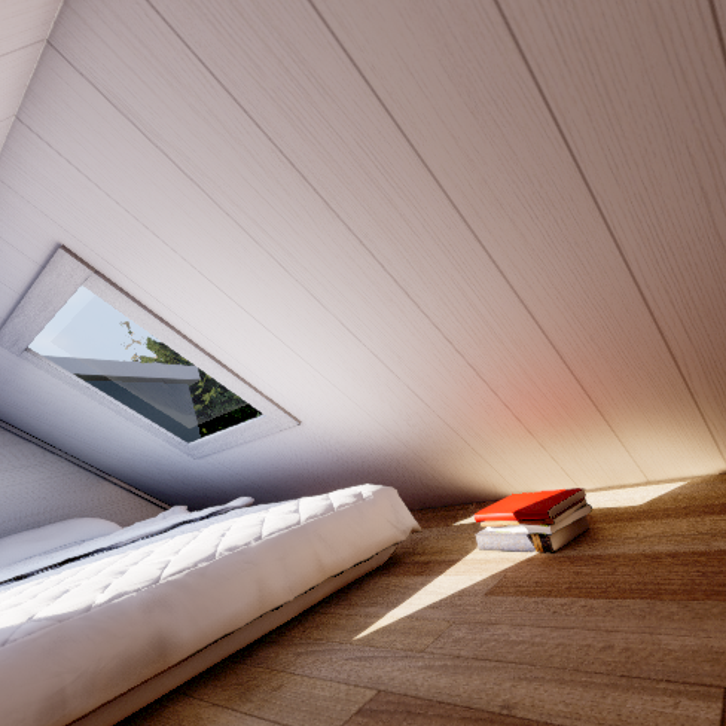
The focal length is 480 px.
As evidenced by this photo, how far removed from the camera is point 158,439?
92.4 inches

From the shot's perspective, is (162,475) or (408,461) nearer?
(408,461)

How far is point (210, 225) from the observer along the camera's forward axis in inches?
48.6

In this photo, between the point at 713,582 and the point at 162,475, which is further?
the point at 162,475

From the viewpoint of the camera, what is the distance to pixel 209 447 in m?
2.23

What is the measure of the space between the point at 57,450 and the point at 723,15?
3256mm

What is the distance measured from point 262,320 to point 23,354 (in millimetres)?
1182

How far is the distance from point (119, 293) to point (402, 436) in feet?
3.35

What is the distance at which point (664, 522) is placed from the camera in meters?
1.10

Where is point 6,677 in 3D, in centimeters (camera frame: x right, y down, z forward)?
(-56, 50, 75)

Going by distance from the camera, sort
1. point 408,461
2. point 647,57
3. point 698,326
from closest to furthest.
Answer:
point 647,57
point 698,326
point 408,461

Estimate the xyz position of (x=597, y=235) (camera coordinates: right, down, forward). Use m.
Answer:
(0.48, -0.25, 0.96)

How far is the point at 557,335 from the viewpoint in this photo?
3.87 ft

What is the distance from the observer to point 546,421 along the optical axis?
1.44 m

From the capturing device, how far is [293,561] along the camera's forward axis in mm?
1157

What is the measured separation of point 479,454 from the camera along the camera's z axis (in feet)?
5.54

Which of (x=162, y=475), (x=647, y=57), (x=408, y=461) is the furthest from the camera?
(x=162, y=475)

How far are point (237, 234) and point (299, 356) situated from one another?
0.44 metres

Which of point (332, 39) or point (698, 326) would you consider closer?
point (332, 39)

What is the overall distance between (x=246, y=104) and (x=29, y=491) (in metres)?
2.63

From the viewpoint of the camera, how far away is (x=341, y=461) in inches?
79.6

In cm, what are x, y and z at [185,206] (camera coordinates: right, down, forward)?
(-42, -37, 121)

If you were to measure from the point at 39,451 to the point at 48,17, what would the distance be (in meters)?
2.49
